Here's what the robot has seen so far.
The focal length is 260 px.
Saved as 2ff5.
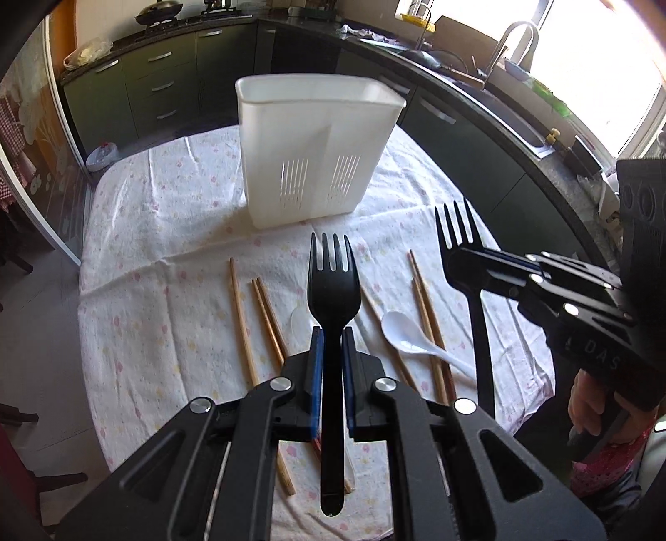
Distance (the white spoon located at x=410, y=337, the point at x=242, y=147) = 244 mm
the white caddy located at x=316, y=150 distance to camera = 209 mm
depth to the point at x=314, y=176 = 238 mm
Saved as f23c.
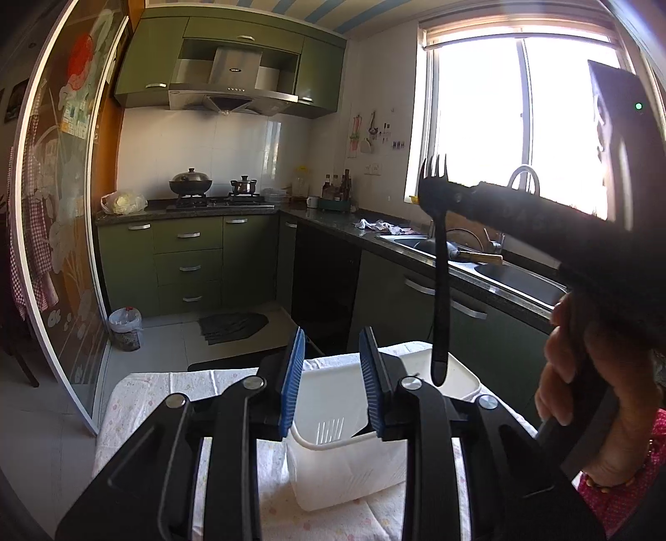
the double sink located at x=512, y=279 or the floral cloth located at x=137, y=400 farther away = The double sink
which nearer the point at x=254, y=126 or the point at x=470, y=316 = The point at x=470, y=316
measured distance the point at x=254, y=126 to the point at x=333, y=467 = 2348 mm
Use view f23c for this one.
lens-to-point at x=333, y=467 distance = 127 mm
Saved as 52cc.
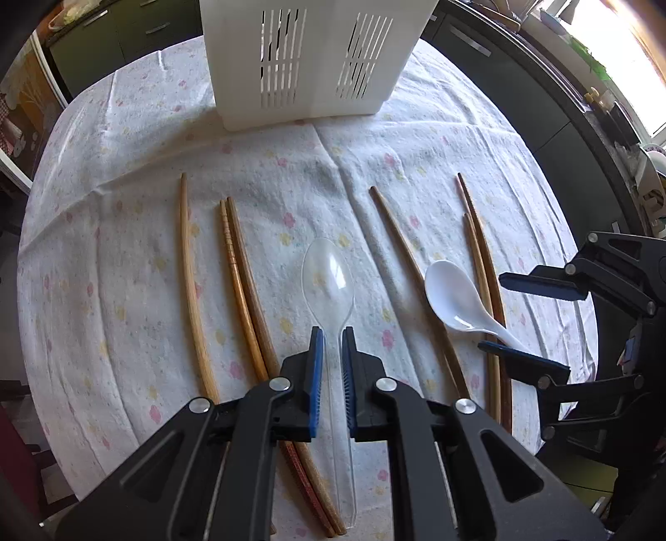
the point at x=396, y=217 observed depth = 164 mm
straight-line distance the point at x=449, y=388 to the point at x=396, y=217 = 118 mm
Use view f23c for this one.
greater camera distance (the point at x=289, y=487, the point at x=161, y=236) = The point at x=161, y=236
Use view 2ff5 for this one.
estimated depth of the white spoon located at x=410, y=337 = 257 mm
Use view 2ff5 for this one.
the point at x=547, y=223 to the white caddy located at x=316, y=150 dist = 622 mm
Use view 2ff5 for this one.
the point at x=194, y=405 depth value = 64 mm
